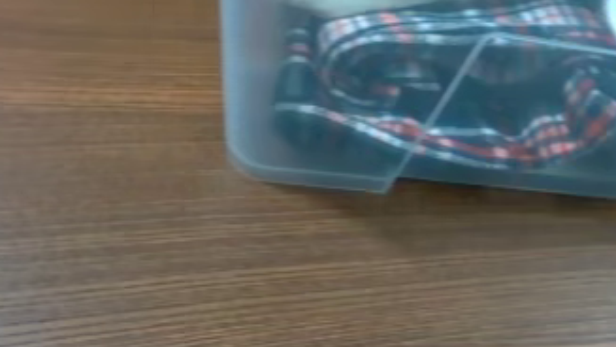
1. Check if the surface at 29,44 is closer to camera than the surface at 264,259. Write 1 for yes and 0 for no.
0
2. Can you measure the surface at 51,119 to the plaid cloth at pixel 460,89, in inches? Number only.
6.8
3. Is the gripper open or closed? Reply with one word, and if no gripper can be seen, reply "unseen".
Unseen
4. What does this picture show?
A translucent plastic container with dark plaid fabric inside sits on a brown wood-grain surface.
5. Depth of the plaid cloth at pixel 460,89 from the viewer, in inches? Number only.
8.7
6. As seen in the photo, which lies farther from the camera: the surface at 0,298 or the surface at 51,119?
surface at 51,119
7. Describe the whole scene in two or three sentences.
A clear plastic container, cut off by the edges of the photo, rests on a brown surface with a wood-grain pattern. Inside it is dark fabric with red and white plaid bands, along with something pale near the top edge. The image is somewhat blurry, and the lower part of the view is bare surface.
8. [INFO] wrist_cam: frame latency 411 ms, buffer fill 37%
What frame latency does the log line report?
The log line reports a frame latency of 411 ms.
